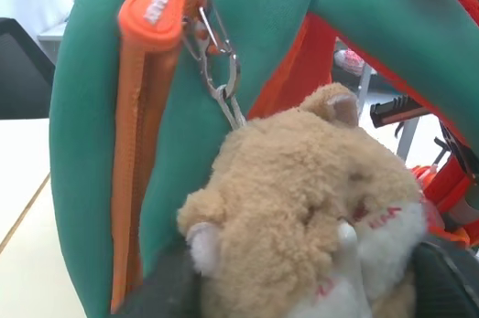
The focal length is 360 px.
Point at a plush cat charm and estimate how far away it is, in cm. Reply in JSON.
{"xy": [310, 259], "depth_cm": 7.3}
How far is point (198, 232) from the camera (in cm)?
7.3
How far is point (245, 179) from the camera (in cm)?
7.5
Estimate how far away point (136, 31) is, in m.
0.073
